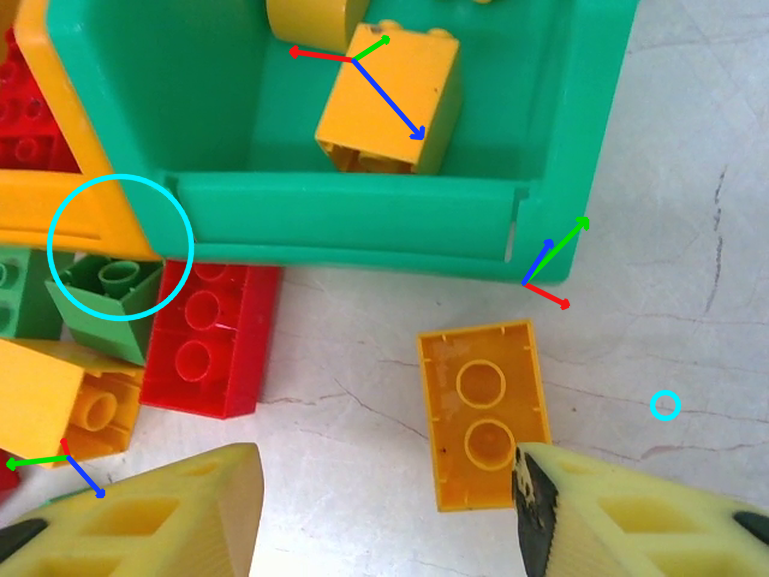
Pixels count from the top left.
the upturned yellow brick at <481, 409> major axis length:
4.7 cm
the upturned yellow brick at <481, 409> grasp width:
3.1 cm
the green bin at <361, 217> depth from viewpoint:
12.4 cm
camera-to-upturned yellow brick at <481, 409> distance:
12.8 cm
